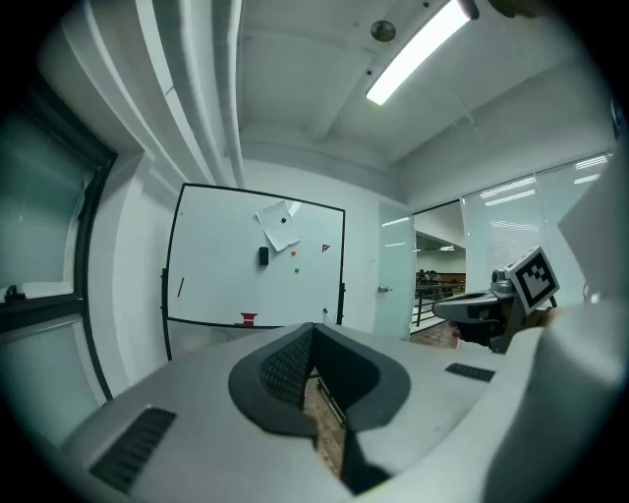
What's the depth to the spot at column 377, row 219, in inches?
The camera is 87.1 in from the spot at column 377, row 219.

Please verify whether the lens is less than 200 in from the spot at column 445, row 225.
yes

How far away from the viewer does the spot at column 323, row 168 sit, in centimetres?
It's roughly 213.6 cm from the lens.

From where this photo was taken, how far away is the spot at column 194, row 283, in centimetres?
Looks like 76.0 cm.

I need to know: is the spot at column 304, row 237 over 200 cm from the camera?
no

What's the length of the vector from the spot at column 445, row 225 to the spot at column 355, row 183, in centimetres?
The distance is about 237.6 cm.

